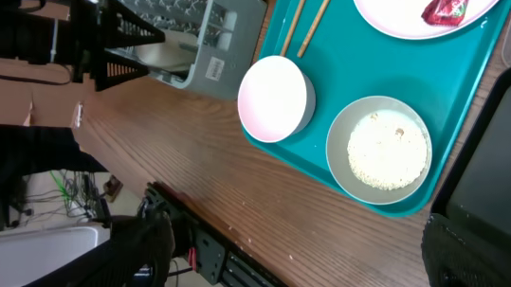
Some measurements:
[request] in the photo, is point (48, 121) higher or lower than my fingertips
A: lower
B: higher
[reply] B
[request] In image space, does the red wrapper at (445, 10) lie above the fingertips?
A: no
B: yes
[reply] B
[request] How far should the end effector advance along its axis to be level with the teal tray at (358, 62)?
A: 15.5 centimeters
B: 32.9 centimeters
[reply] B
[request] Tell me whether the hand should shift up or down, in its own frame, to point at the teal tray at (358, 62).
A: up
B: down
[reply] B
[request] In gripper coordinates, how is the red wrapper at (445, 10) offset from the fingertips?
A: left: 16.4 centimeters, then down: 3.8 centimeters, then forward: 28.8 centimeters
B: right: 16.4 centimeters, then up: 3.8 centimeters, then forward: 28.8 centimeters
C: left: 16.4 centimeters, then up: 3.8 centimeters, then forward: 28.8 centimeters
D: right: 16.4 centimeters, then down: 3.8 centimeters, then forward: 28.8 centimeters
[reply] B
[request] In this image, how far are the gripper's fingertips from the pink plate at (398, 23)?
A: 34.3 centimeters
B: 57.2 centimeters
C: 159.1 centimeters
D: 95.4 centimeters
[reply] A
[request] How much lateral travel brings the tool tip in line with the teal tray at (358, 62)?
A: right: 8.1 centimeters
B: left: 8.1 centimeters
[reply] A
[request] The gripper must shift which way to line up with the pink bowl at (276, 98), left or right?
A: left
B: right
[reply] A
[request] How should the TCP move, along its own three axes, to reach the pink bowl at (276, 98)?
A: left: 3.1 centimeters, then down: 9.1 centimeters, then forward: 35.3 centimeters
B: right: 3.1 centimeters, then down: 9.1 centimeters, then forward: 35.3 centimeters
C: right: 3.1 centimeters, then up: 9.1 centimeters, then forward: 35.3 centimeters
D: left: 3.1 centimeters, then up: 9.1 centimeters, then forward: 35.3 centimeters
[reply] A
